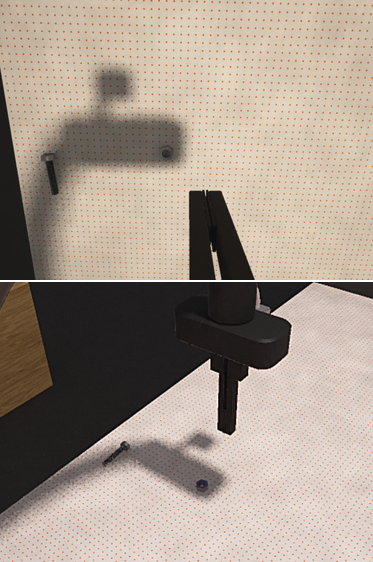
How far is the nut @ (164, 156) from where the picture was taken? Give it in inches. Round it.
10 inches
Estimate the camera's range to the bolt @ (51, 171). Give it in inches. Round it.
10 inches
Depth to the spot at pixel (310, 184), please. Give it in inches. Round it.
10 inches
Answer this for the image: the spot at pixel (347, 59) closer to the camera than the spot at pixel (16, 218)? Yes or no?
yes
How far from the camera would you say the spot at pixel (261, 122) is? Give it in inches. Round it.
9 inches
